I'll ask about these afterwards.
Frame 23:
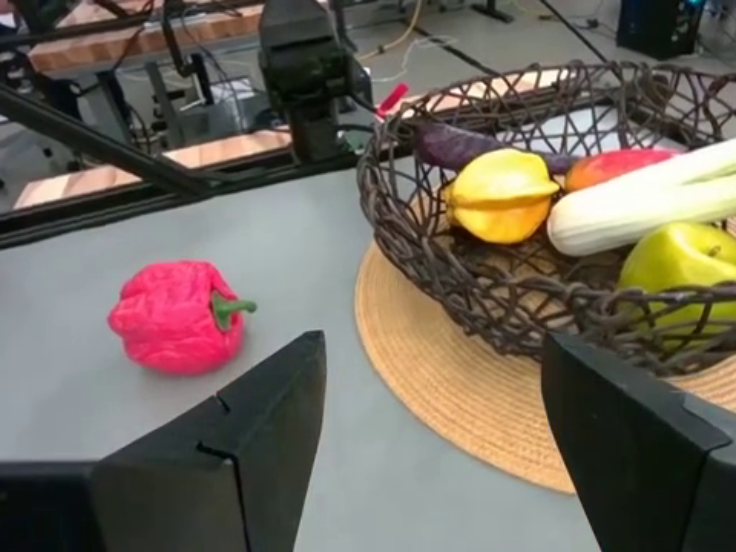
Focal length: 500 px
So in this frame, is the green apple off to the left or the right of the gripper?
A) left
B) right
B)
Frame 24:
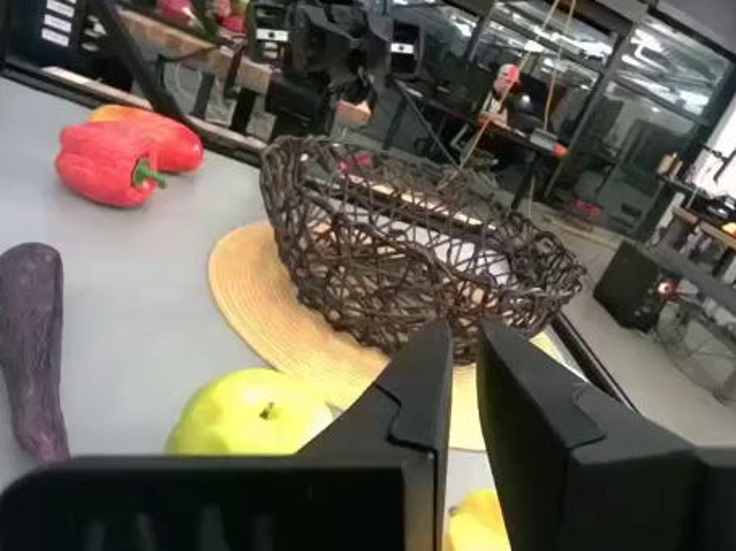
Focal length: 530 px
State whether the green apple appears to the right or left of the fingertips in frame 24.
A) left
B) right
A)
